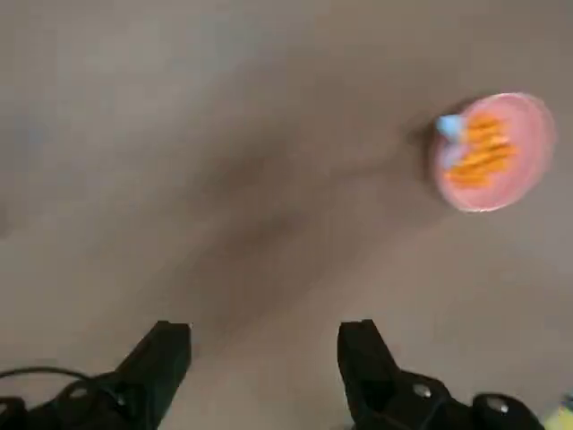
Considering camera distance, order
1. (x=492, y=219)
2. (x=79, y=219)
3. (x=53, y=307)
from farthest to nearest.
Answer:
1. (x=492, y=219)
2. (x=53, y=307)
3. (x=79, y=219)

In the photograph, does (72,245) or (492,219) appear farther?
(492,219)

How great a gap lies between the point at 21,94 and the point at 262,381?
0.436 m

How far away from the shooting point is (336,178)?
0.406 meters

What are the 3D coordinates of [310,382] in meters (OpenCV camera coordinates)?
(0.031, 0.246, 0.516)

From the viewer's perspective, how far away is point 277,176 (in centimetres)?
38.7

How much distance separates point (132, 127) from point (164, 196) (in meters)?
0.074

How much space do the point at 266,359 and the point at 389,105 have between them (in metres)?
0.364

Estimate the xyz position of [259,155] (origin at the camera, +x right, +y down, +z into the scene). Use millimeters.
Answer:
(-32, -68, 373)

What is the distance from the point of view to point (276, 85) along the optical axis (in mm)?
351

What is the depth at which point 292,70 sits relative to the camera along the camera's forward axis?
350 millimetres

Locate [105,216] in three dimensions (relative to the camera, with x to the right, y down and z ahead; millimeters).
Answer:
(-189, -2, 354)

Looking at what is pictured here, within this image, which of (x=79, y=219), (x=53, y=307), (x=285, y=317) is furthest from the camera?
(x=285, y=317)

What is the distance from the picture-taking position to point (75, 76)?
1.001 ft

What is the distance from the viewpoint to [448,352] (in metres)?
0.573

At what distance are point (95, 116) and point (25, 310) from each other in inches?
8.79

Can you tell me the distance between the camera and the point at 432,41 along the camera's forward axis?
0.377 metres

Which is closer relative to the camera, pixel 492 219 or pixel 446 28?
pixel 446 28

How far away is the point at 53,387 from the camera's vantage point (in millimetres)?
409

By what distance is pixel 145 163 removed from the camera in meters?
0.346

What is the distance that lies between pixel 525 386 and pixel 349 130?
64.3 cm

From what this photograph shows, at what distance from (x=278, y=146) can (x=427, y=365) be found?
0.445 metres

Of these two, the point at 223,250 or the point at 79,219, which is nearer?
the point at 79,219
